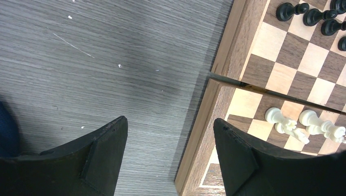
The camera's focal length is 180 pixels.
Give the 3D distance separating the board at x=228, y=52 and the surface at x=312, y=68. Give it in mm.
That's roughly 102 mm.
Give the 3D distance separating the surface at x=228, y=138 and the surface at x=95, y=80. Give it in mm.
That's roughly 129 mm.
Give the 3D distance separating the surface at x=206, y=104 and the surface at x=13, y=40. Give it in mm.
That's roughly 178 mm.
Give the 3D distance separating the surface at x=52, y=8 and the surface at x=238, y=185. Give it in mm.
That's roughly 185 mm.
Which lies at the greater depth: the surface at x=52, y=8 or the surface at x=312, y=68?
I think the surface at x=312, y=68.
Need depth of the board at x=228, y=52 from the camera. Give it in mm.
164 mm from the camera.
